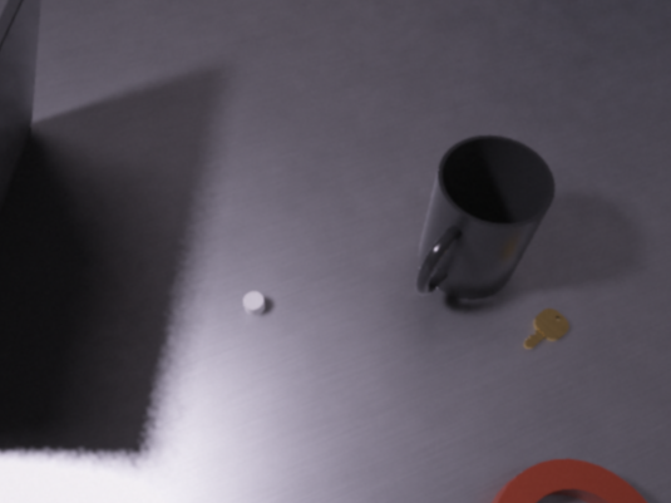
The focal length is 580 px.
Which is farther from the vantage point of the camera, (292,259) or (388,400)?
(292,259)

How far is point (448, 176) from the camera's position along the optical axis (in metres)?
0.442

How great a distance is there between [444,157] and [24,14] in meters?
0.306

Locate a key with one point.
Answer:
(547, 328)

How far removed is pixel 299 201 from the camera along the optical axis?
20.50 inches

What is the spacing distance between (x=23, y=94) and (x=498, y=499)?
0.474 metres

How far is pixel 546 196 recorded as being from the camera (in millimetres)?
405

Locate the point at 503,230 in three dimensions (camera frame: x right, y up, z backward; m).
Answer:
(0.112, 0.014, -0.382)

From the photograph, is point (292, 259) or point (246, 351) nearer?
point (246, 351)

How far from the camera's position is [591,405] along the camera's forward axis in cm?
42.4

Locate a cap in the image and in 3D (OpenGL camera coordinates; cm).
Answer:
(253, 304), at (-6.4, -4.1, -45.5)

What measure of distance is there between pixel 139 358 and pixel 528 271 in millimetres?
321

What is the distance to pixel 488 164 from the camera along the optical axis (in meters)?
0.445

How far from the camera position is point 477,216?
1.645ft

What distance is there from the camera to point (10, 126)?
1.523 ft

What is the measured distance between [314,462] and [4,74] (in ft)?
1.106

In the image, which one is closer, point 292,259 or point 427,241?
point 427,241

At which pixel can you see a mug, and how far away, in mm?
(487, 195), 474 mm

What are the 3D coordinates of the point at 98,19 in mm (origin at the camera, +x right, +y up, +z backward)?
(-260, 255, -648)

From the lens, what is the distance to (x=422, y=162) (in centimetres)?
54.5
